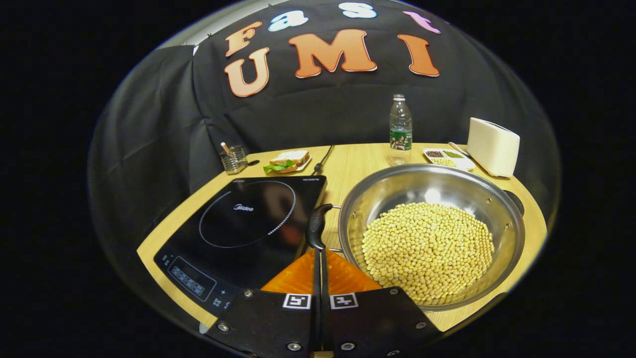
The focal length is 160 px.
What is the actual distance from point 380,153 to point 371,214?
36.7 centimetres

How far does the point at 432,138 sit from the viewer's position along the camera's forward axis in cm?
60.1

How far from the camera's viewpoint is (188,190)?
2.370 feet

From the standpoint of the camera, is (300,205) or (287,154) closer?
(300,205)

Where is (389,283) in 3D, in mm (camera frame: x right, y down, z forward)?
(84, 135, 140)

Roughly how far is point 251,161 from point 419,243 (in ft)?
2.332

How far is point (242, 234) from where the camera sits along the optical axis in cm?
21.3

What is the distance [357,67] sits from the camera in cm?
50.5

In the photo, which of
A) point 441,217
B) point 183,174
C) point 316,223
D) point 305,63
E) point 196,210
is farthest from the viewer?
point 183,174

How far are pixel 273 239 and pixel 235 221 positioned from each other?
9.6 cm

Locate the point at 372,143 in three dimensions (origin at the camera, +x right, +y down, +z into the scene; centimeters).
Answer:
(22.9, -19.2, 63.9)

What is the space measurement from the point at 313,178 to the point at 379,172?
5.50 inches

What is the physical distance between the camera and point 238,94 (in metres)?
0.669

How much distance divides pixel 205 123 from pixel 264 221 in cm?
100.1

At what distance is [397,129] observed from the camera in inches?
14.21

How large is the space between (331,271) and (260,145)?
88.1 cm

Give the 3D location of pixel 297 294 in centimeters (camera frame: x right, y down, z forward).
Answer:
(-1.2, 6.9, 6.7)

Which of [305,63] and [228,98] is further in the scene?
[228,98]

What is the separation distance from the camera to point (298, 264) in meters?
0.110

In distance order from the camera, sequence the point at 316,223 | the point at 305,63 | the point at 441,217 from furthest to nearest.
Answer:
1. the point at 305,63
2. the point at 441,217
3. the point at 316,223

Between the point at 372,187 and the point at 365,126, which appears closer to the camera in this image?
the point at 372,187

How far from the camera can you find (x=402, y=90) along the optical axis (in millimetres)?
518

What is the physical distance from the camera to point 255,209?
0.268 meters
